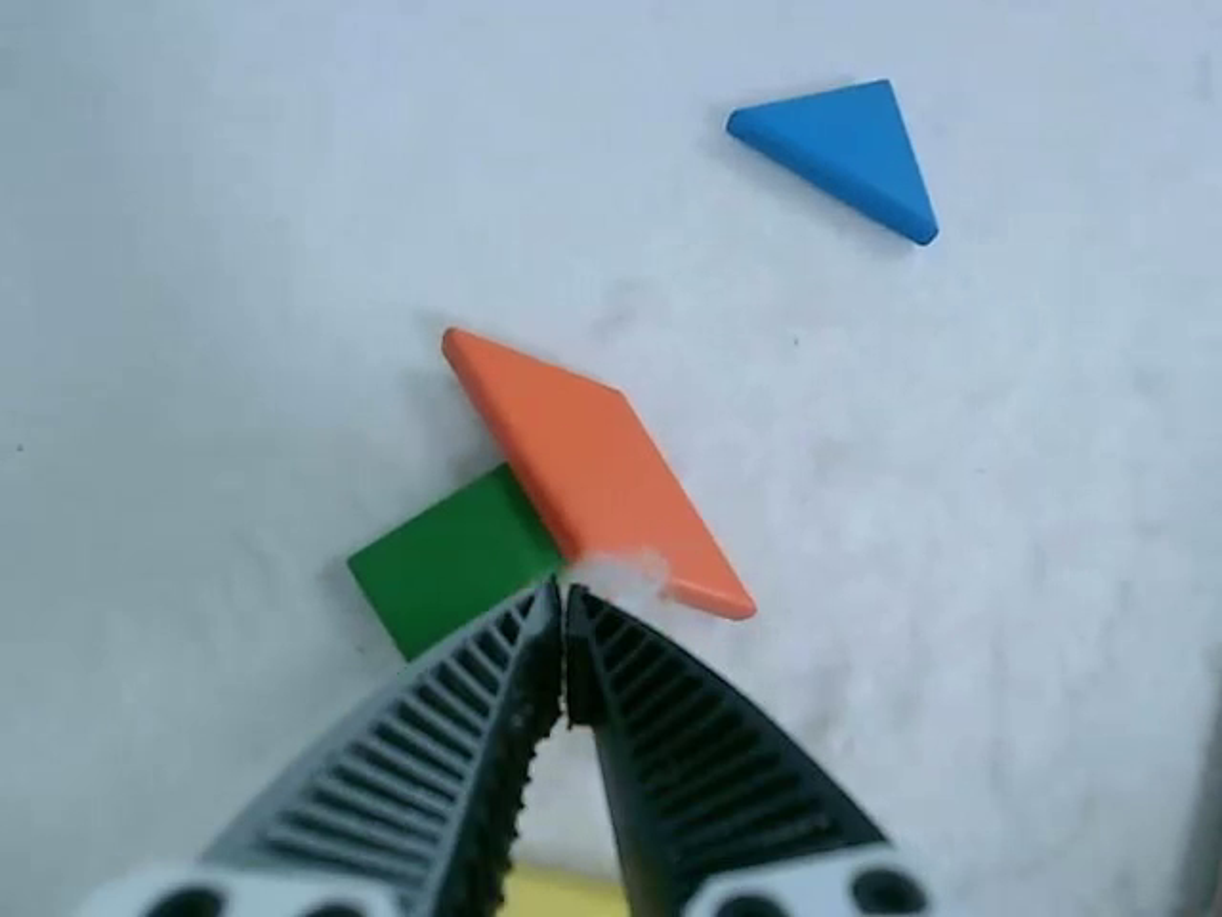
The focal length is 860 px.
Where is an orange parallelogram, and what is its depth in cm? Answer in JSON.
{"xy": [592, 467], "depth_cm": 15.0}
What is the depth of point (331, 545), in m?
0.157
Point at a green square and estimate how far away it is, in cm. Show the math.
Position in the image: (449, 564)
Opposite edges: (375, 610), (535, 514)
Apparent span = √((535 − 375)² + (610 − 514)²) = 187 px
Real span ≈ 3.2 cm
Distance from the camera = focal length × real span / apparent span = 860 × 3.2 / 187 = 14.7 cm
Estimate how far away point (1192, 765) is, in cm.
16.5
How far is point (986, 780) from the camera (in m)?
0.162
